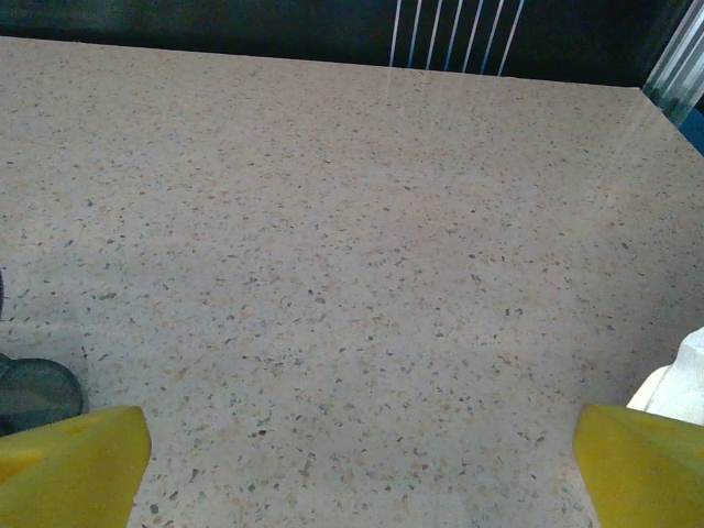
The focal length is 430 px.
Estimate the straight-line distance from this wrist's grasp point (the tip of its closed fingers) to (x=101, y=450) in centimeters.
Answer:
5.0

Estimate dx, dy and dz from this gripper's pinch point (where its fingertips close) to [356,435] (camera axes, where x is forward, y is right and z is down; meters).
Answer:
(0.077, 0.000, 0.031)

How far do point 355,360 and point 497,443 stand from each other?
0.067m

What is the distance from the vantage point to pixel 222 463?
15.9 centimetres

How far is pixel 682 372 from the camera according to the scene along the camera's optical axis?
139mm

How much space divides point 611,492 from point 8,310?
23.8 cm

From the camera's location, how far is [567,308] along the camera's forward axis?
0.222 metres

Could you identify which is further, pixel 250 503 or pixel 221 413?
pixel 221 413

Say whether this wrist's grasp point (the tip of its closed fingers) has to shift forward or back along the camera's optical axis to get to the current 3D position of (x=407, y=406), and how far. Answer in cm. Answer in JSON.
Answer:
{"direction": "forward", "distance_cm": 8.7}

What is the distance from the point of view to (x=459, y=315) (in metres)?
0.214

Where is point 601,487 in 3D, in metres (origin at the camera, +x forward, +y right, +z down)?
(0.084, 0.049, 0.043)

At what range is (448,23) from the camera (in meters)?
0.399

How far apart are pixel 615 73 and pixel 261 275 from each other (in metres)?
0.428

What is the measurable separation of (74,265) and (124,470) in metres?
0.167

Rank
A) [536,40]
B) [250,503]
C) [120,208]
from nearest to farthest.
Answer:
[250,503] < [120,208] < [536,40]

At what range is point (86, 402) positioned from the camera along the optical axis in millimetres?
170

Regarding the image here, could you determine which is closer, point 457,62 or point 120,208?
point 120,208

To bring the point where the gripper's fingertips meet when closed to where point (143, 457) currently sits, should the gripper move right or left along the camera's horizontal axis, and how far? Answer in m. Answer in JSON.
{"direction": "left", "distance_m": 0.047}

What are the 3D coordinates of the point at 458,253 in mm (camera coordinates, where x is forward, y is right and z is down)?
(243, 59, -8)

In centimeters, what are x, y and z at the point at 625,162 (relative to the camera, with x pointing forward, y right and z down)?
(32.4, 20.6, -8.1)

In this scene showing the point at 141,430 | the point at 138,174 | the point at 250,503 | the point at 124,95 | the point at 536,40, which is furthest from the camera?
the point at 536,40

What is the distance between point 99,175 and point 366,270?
0.584 ft

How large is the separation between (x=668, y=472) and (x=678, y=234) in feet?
0.860

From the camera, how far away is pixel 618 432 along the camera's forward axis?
0.257ft

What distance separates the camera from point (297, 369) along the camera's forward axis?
188 millimetres

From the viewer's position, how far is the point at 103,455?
0.260 feet

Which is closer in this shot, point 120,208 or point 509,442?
point 509,442
